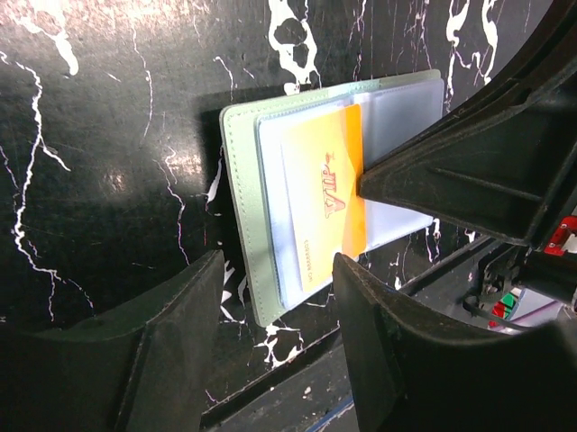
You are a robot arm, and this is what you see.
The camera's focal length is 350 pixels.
Figure out the depth difference between the surface at (333,409) and the closer black marbled table at (108,135)
14.9 cm
What's the camera's distance to the surface at (26,146)?
11.2 cm
Checking: how far is the black marbled table at (108,135) from the surface at (47,269)?
5.3 cm
At what distance from the camera does the surface at (305,198) appear?
16.7 cm
